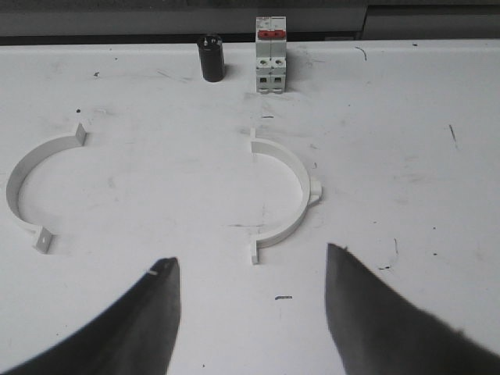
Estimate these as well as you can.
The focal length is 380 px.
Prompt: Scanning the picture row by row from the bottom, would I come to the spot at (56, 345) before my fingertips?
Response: yes

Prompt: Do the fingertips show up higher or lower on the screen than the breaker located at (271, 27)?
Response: lower

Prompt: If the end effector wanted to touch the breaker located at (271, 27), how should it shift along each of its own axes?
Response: 21 millimeters to the right; 77 millimeters up; 375 millimeters forward

